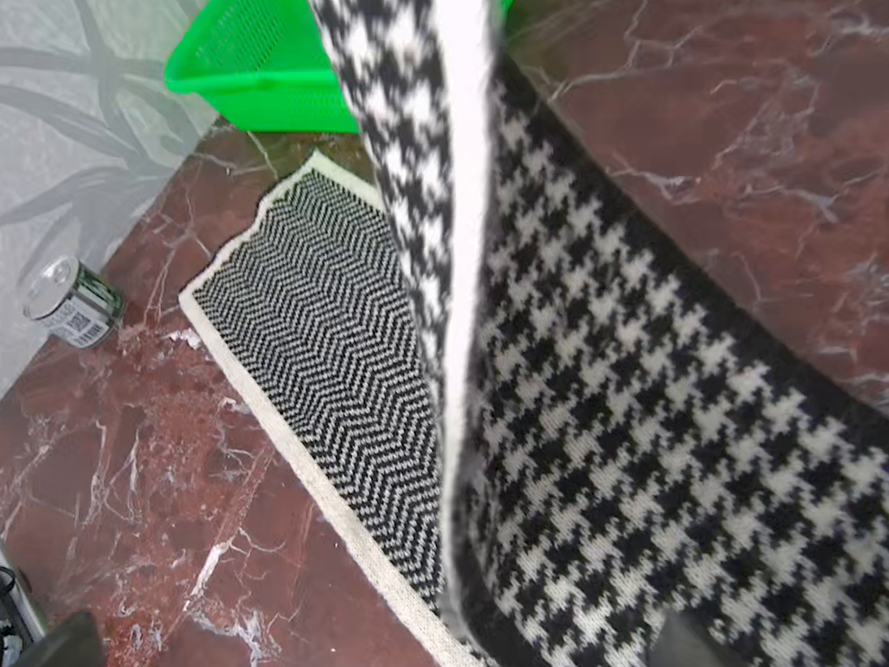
| the scarf at (663, 381) lateral offset | 159 millimeters right |
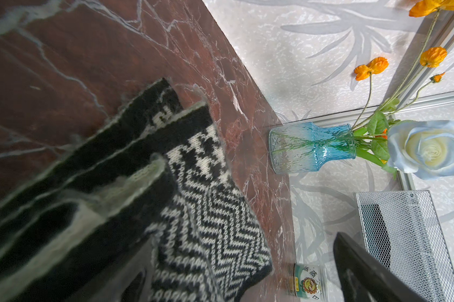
| the scarf at (205, 230) lateral offset | 34 millimeters left |
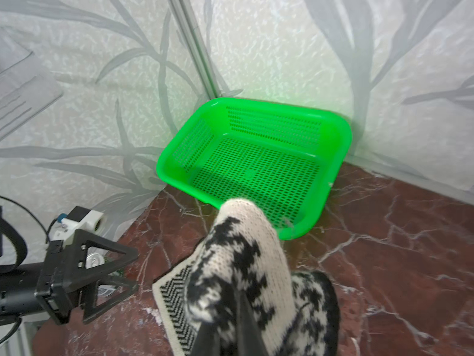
| the basket at (256, 176) lateral offset | 69 millimeters right |
